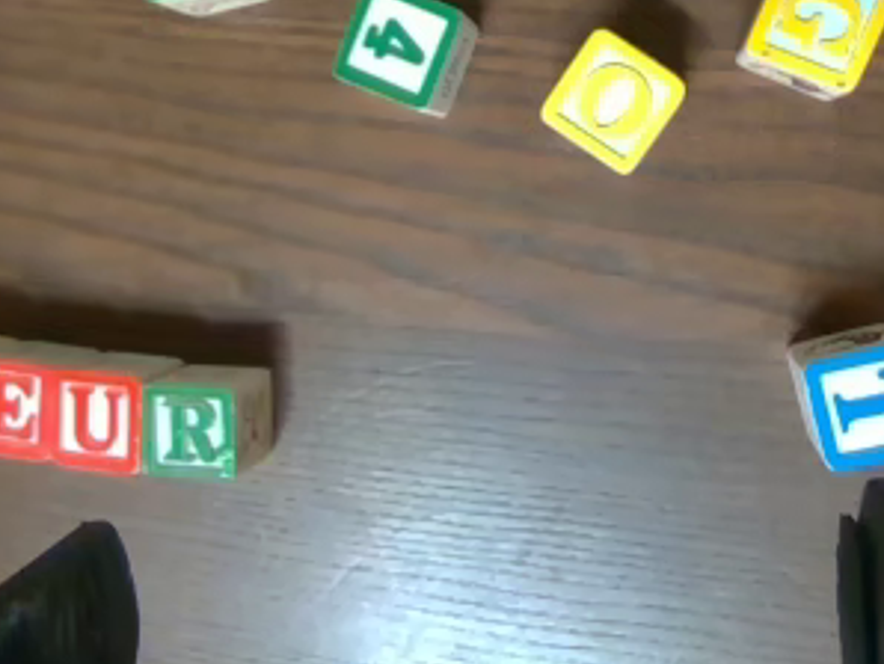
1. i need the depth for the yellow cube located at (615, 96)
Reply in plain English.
Estimated at 25.9 cm.
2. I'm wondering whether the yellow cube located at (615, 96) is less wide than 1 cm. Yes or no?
no
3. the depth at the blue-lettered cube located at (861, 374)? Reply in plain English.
Roughly 25.1 cm.
